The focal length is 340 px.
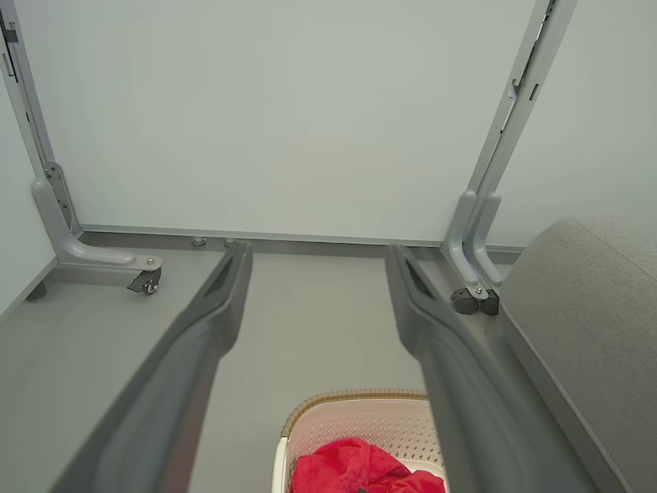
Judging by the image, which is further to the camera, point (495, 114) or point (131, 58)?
point (495, 114)

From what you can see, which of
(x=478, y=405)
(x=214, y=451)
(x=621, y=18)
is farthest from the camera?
(x=621, y=18)

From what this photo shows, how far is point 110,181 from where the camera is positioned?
2.327ft

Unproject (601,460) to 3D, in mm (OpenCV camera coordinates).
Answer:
(387, 304, 481)

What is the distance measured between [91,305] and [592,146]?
1.211 meters

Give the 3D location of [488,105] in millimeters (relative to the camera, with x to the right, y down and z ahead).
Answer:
(350, -309, 733)

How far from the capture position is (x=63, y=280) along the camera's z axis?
71.6 centimetres

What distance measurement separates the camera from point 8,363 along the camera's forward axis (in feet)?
1.800

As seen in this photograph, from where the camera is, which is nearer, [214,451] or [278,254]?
[214,451]

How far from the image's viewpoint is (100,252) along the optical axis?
678 millimetres

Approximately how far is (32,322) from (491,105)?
1059 millimetres

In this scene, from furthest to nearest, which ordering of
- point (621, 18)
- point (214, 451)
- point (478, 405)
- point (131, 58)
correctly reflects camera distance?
point (621, 18), point (131, 58), point (214, 451), point (478, 405)

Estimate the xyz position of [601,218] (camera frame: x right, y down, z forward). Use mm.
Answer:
(460, -48, 574)

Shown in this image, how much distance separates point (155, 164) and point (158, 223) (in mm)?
154

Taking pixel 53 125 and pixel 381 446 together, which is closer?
pixel 381 446

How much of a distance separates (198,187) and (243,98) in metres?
0.228

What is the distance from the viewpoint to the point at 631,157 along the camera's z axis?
0.851 metres

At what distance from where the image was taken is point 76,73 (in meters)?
0.579

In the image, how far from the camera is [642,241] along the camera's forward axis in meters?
0.511

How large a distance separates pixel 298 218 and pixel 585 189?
75.4 cm

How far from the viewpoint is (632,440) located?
435mm

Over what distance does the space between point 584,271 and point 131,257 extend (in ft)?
2.750

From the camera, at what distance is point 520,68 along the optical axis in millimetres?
699
